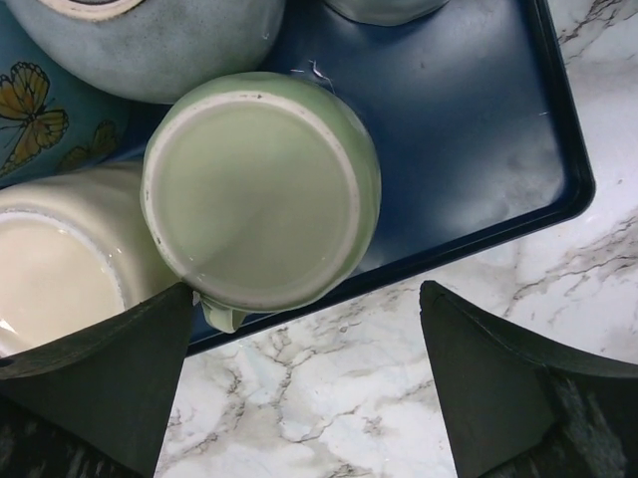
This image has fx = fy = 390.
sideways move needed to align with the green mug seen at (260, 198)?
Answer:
left by 0.5 inches
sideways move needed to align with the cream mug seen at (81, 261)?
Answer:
left by 3.2 inches
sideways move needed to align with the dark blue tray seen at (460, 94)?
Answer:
right by 2.9 inches
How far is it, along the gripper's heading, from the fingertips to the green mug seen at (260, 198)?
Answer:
approximately 0.4 inches
